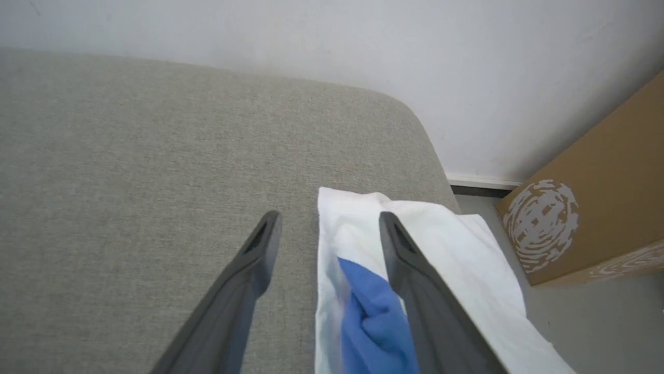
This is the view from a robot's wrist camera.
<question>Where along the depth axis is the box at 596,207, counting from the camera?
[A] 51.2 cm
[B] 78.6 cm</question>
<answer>A</answer>
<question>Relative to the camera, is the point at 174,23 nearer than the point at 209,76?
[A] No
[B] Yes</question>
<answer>A</answer>
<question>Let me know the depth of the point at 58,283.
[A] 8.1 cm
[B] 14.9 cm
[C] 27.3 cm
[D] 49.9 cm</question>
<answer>B</answer>
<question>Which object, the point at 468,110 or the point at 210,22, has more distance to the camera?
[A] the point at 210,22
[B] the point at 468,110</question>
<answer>B</answer>
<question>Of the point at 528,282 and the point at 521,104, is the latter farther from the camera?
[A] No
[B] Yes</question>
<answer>A</answer>
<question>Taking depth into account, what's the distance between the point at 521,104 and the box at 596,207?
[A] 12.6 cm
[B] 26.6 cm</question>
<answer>B</answer>
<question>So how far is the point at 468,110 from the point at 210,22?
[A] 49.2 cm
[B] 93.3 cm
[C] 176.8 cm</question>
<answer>A</answer>
